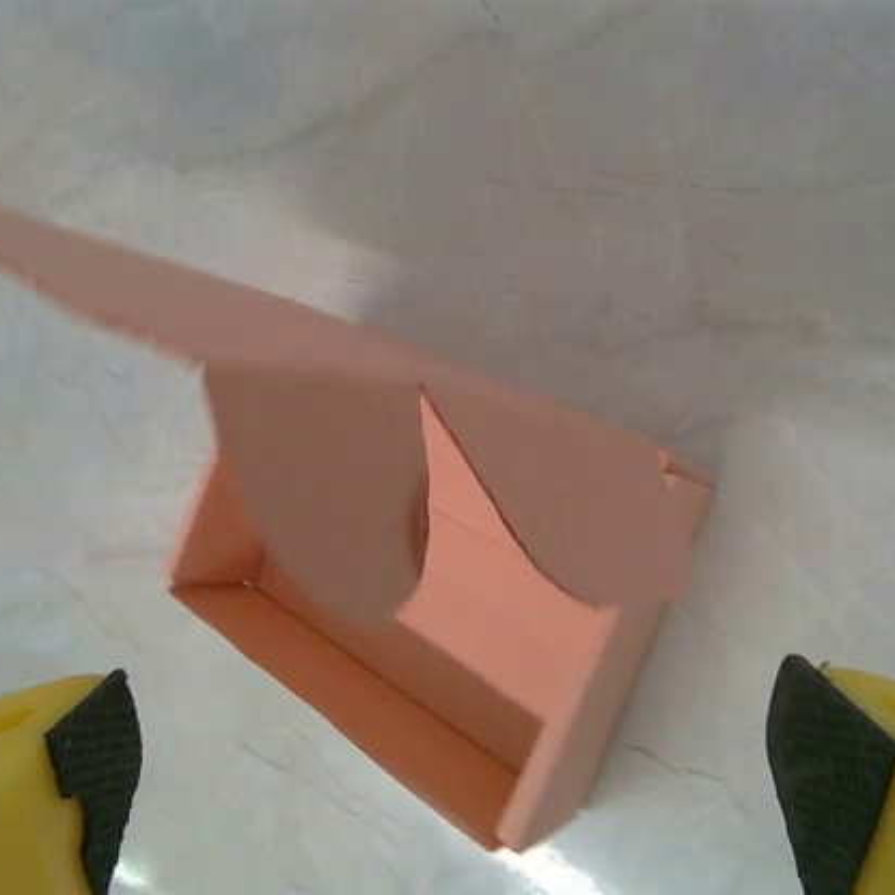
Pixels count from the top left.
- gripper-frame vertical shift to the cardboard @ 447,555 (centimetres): 9.7 down
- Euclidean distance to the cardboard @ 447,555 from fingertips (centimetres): 18.6
